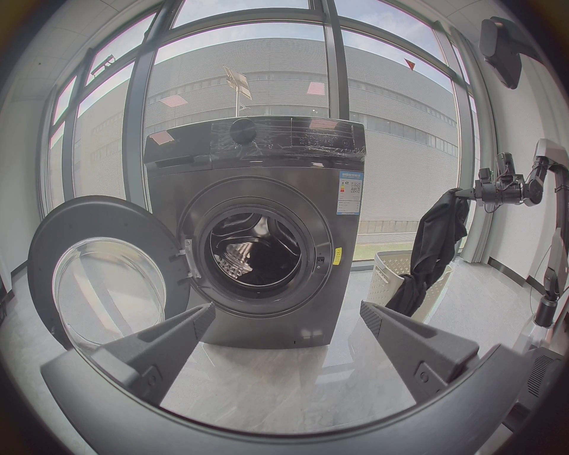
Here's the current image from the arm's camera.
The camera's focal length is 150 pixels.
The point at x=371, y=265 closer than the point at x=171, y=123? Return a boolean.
false
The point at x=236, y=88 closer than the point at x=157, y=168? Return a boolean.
false
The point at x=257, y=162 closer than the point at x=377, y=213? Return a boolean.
true
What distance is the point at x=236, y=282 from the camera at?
approximately 53.0 cm
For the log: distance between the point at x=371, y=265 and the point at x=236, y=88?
approximately 166.1 cm
